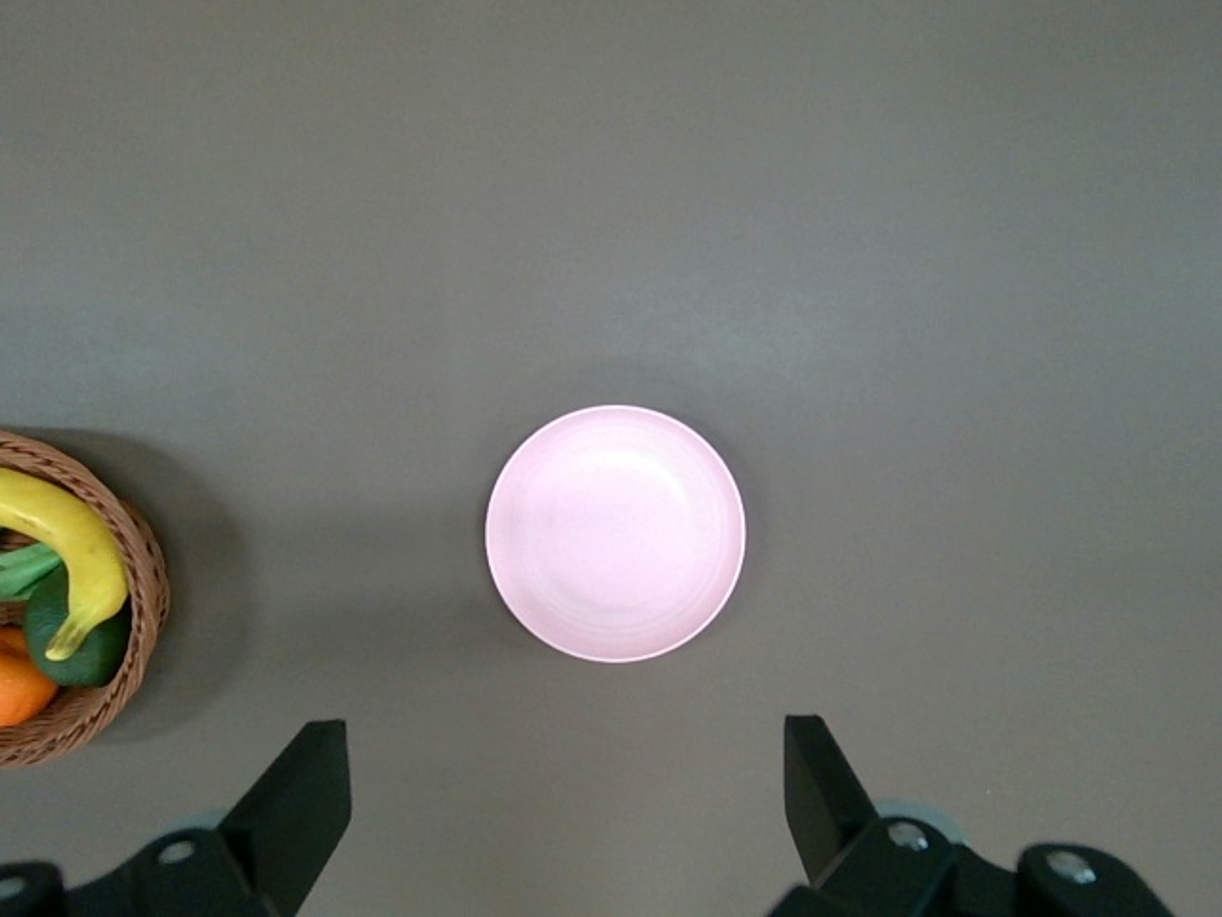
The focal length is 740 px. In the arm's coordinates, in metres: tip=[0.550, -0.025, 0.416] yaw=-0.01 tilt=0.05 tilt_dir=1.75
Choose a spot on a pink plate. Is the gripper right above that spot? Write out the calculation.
Pink plate: pixel (617, 526)
Going straight down, the gripper lands at: (602, 505)
Gap right in the picture ≈ 0.011 m
Gap up in the picture ≈ -0.017 m
Picture right, in the arm's axes = (cos(yaw), sin(yaw)) = (cos(-0.01), sin(-0.01)) = (1.000, -0.010)
Picture up, in the arm's axes = (-sin(yaw), cos(yaw)) = (0.010, 1.000)
Move = gap right × picture right + gap up × picture up = 0.011 × (1.000, -0.010) + (-0.017) × (0.010, 1.000) = (0.011, -0.017) m
Target = tip + move = (0.550, -0.025) + (0.011, -0.017) = (0.561, -0.042) m
Distance to move = √(0.011² + (-0.017)²) = 0.02025 m
Lined up (within 0.02 m)? 0.02025 ≥ 0.02, so no
